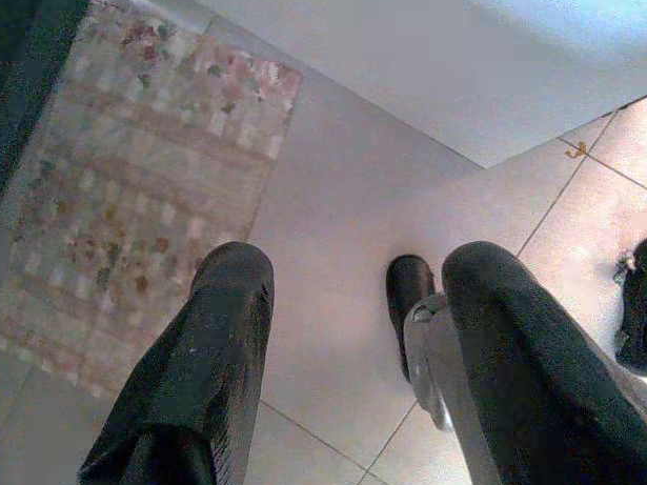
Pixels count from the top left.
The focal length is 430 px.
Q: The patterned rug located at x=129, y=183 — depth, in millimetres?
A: 666 millimetres
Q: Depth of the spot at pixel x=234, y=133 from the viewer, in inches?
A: 25.0 inches
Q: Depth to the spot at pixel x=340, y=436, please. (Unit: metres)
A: 0.646 metres
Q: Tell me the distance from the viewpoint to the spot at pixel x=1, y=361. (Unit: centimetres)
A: 72.8 centimetres
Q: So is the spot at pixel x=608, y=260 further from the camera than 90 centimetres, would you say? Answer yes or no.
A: No
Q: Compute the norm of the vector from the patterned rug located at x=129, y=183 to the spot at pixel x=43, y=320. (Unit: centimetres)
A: 27.5 centimetres
